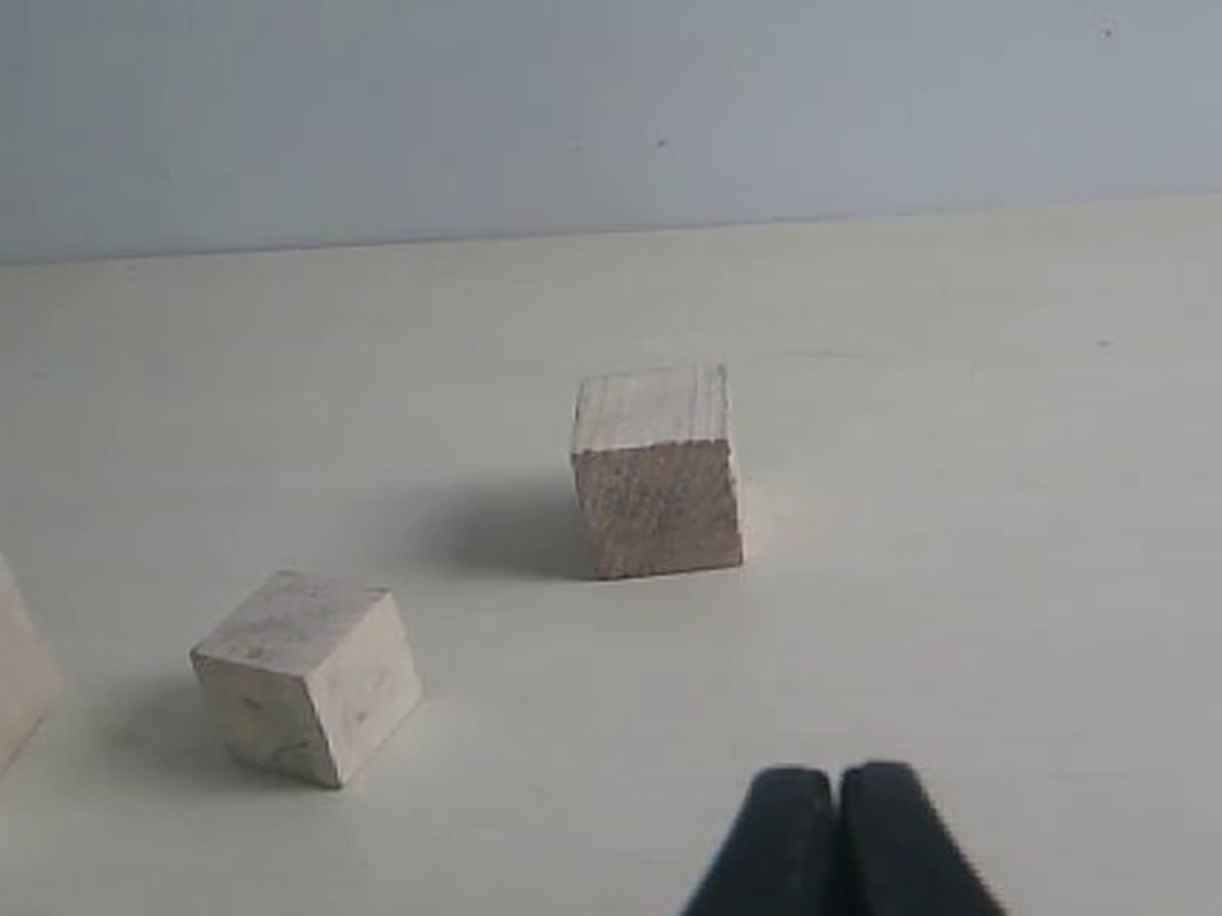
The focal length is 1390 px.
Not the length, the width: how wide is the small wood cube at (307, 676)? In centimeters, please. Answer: Around 6.1 cm across.
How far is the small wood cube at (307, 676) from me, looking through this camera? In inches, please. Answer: The depth is 14.3 in.
